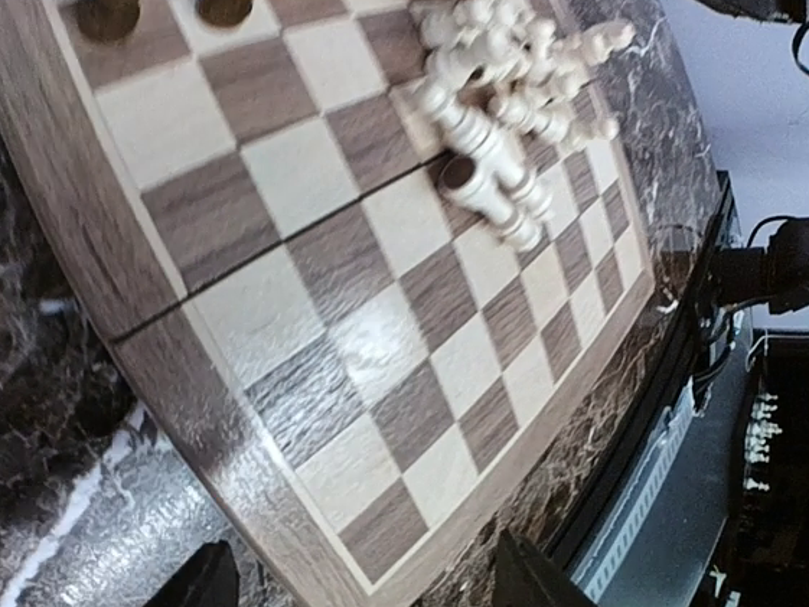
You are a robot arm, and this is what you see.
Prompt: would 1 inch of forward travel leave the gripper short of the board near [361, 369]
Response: yes

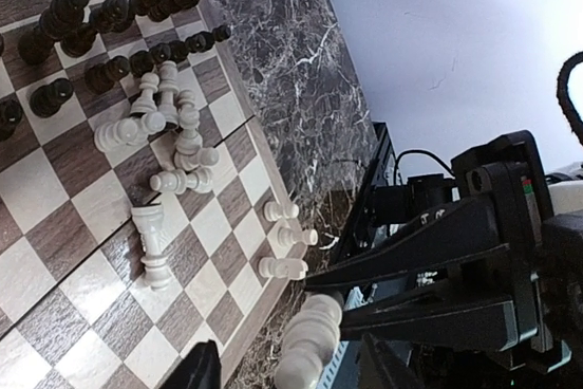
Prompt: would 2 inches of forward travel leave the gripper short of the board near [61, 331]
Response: no

